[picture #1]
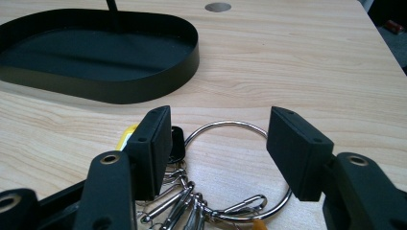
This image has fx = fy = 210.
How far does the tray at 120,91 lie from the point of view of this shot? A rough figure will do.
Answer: Approximately 20 cm.
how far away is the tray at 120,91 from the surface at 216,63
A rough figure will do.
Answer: Approximately 12 cm.
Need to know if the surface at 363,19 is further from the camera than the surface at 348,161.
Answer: Yes.
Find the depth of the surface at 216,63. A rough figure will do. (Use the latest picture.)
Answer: Approximately 26 cm.
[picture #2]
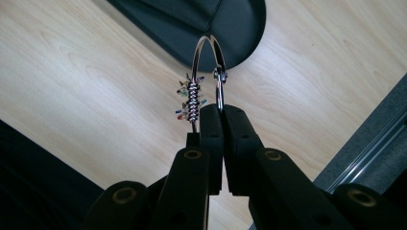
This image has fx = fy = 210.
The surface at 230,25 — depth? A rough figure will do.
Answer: Approximately 31 cm.
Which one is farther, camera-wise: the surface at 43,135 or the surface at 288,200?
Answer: The surface at 43,135.
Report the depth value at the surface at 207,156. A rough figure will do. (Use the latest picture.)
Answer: Approximately 7 cm.
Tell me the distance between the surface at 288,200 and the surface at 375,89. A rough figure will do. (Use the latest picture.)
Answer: Approximately 40 cm.
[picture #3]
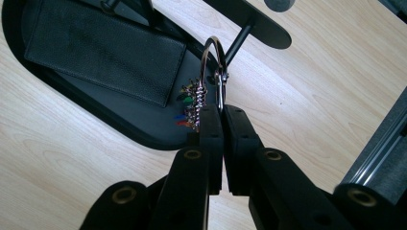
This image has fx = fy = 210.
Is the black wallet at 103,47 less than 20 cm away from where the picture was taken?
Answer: No.
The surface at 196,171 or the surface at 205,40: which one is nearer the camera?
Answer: The surface at 196,171.
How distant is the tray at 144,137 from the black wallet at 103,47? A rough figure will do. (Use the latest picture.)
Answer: Approximately 13 cm.
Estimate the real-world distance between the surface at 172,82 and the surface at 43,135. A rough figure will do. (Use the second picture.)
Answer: Approximately 21 cm.
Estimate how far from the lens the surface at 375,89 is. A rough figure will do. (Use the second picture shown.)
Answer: Approximately 34 cm.
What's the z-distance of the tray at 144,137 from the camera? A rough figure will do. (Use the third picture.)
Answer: Approximately 30 cm.
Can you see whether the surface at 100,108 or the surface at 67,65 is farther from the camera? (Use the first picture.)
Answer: The surface at 67,65.
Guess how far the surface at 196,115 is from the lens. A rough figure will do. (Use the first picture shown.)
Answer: Approximately 20 cm.
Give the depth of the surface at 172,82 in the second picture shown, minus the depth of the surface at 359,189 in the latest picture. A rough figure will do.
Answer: 26 cm.
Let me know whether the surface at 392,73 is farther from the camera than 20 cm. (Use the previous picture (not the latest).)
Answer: Yes.
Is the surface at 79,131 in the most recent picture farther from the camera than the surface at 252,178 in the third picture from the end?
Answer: Yes.
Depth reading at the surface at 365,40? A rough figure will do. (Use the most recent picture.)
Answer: Approximately 32 cm.
